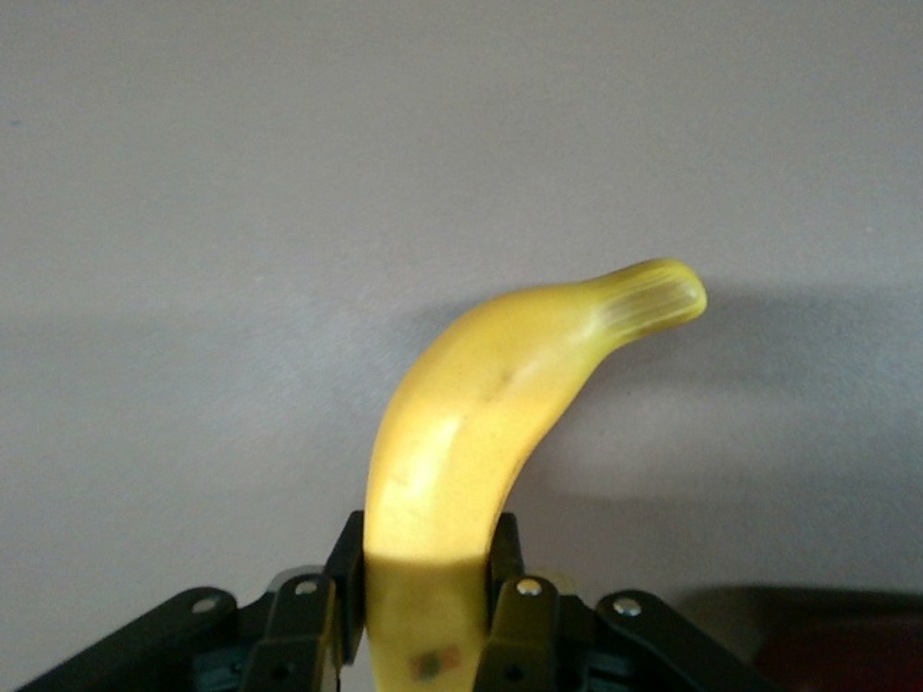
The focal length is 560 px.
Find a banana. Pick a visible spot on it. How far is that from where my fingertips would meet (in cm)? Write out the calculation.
Where the fingertips would meet: pixel (431, 563), depth ≈ 16.4 cm
Banana: pixel (469, 411), depth ≈ 12.9 cm
Forward = object depth - fingertip depth = 12.9 - 16.4 = -3.5 cm
Right of the fingertips ≈ 1.1 cm
Down from the fingertips ≈ -4.9 cm
Straight-line distance = √(forward² + right² + down²) = √((-3.5)² + 1.1² + (-4.9)²) = 6.1 cm
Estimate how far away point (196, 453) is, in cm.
20.4
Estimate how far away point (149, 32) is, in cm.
20.8
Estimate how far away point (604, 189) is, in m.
0.181
